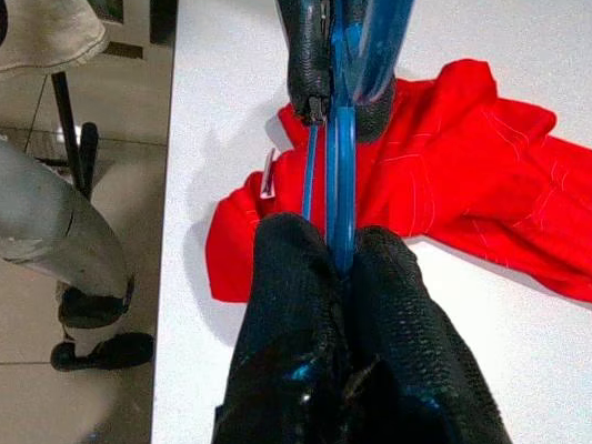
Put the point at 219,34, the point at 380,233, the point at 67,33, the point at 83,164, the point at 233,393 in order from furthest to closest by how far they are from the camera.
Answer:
the point at 83,164 → the point at 67,33 → the point at 219,34 → the point at 380,233 → the point at 233,393

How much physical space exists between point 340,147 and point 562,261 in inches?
13.07

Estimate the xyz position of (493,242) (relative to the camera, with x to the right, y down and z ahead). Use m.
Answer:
(0.150, 0.016, 0.343)

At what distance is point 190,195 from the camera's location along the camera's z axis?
0.294 meters

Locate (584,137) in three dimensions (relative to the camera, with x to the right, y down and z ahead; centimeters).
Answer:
(31.1, -9.2, 48.2)

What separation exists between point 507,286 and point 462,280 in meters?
0.039

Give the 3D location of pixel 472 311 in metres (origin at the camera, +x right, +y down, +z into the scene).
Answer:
(0.123, 0.062, 0.318)

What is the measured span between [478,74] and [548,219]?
13.4cm

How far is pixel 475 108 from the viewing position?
0.364 metres

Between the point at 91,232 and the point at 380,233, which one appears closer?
the point at 380,233

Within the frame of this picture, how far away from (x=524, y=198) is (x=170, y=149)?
259mm

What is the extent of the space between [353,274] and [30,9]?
0.534 m

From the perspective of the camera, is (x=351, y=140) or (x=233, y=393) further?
(x=351, y=140)

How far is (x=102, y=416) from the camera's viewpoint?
0.811 m

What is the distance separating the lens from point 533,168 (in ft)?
1.119

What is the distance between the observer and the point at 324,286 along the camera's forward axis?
0.225 ft

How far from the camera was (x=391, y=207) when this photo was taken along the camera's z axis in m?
0.301

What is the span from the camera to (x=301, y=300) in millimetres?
65

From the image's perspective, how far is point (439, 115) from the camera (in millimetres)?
335

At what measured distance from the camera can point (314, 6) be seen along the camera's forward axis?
0.104 metres

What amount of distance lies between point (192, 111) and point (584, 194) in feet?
1.169

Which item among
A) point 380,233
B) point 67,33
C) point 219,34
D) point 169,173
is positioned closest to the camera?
point 380,233

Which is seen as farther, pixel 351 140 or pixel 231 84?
pixel 231 84
